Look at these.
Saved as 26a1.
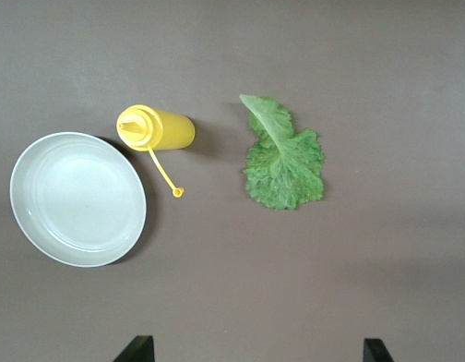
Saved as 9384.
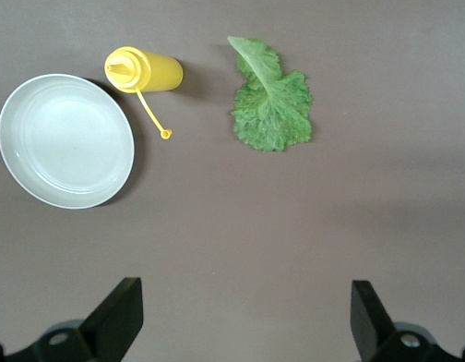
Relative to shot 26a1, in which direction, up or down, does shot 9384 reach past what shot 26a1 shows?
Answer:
down
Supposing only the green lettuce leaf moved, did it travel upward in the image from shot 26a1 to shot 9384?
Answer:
yes
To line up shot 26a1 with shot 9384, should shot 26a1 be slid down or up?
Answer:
up
